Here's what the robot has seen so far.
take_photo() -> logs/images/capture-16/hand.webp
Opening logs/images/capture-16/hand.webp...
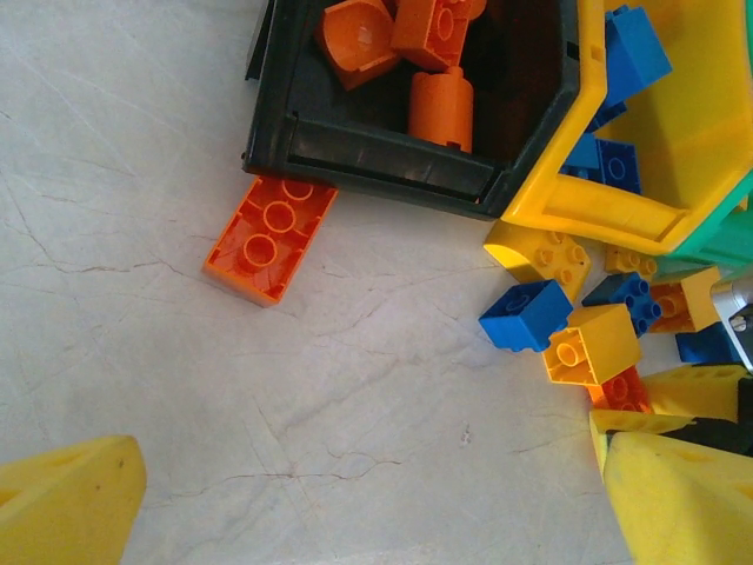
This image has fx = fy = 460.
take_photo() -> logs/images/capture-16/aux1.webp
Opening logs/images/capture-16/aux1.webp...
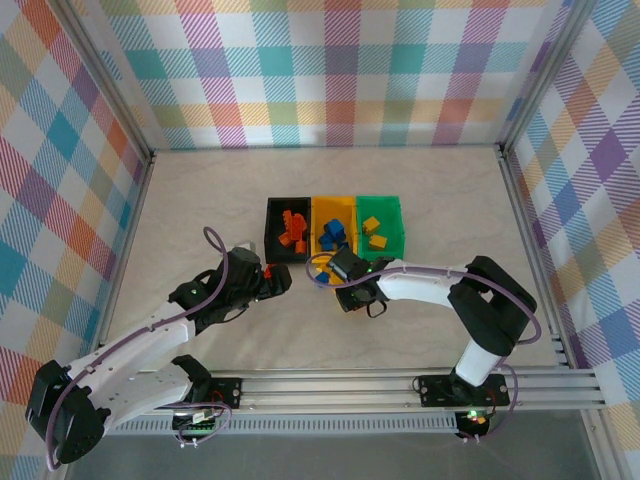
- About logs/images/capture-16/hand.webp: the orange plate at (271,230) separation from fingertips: 11 cm
